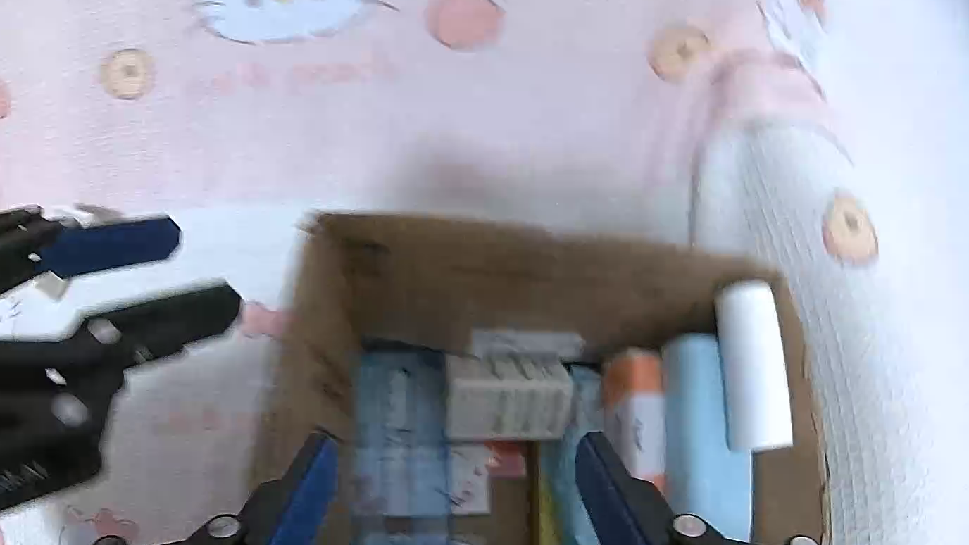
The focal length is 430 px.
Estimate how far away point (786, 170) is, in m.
0.267
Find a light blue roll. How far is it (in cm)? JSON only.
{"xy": [704, 425], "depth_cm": 25.9}
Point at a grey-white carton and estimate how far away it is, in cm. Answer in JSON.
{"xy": [511, 402], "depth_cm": 31.7}
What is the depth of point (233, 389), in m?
0.362
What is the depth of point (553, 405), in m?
0.318
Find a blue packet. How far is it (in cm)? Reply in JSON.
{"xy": [401, 453], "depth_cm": 33.5}
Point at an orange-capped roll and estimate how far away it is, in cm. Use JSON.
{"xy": [633, 412], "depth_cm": 29.5}
